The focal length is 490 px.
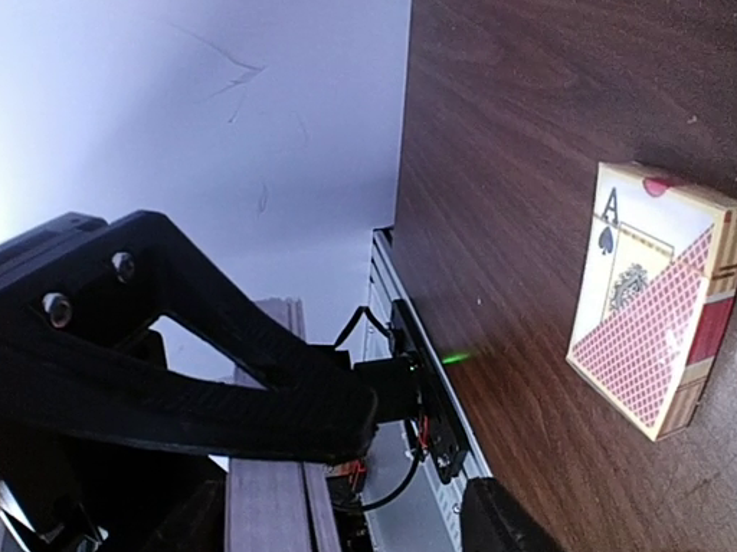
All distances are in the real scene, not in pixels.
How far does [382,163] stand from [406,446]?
1.092 feet

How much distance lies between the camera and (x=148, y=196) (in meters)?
0.513

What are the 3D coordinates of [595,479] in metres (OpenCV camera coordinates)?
(0.118, 0.106, 0.220)

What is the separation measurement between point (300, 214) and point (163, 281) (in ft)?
1.541

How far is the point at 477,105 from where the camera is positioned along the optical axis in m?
0.312

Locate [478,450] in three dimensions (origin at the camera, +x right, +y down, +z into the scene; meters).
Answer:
(0.087, 0.138, 0.364)

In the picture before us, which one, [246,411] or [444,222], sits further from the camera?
[444,222]

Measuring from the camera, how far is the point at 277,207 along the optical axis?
561 mm

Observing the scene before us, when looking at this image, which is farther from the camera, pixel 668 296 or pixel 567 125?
pixel 567 125

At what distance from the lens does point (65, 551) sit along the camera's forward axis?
0.102 meters

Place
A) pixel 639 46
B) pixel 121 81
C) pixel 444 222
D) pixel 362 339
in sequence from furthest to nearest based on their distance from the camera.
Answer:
pixel 362 339
pixel 121 81
pixel 444 222
pixel 639 46

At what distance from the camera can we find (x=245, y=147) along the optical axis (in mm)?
508

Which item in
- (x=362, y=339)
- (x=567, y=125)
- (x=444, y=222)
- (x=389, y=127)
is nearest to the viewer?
(x=567, y=125)

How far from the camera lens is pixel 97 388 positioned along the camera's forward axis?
77mm

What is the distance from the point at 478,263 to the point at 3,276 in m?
0.300

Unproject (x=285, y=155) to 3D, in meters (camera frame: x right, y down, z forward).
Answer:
(-0.091, -0.133, 0.525)

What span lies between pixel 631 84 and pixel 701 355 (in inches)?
4.39

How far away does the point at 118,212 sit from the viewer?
1.682 ft

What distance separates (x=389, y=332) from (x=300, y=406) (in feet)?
1.474

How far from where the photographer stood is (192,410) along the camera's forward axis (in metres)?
0.081

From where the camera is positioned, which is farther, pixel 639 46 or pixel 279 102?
pixel 279 102

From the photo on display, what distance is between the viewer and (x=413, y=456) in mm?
517

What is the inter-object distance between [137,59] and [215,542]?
48.0 cm
